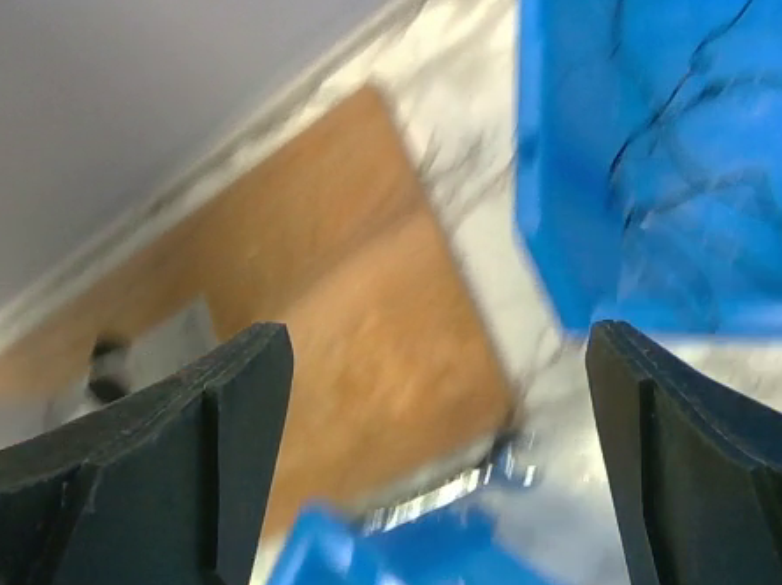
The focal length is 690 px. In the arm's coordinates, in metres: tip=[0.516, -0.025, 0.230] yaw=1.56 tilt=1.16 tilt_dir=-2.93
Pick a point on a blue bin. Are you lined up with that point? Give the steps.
Blue bin: at (765, 127)
Where the gripper would land if it went straight down: (650, 375)
Gap right in the picture ≈ 0.063 m
Gap up in the picture ≈ 0.114 m
Picture right, in the arm's axes = (cos(yaw), sin(yaw)) = (cos(1.56), sin(1.56)) = (0.011, 1.000)
Picture up, in the arm's axes = (-sin(yaw), cos(yaw)) = (-1.000, 0.011)
Move = gap right * picture right + gap up * picture up = 0.063 * (0.011, 1.000) + 0.114 * (-1.000, 0.011) = (-0.113, 0.064) m
Target = tip + move = (0.516, -0.025) + (-0.113, 0.064) = (0.403, 0.039) m
Length of the move = sqrt((-0.113)^2 + 0.064^2) = 0.130 m
Lined up (within 0.02 m)? 0.130 >= 0.02, so no
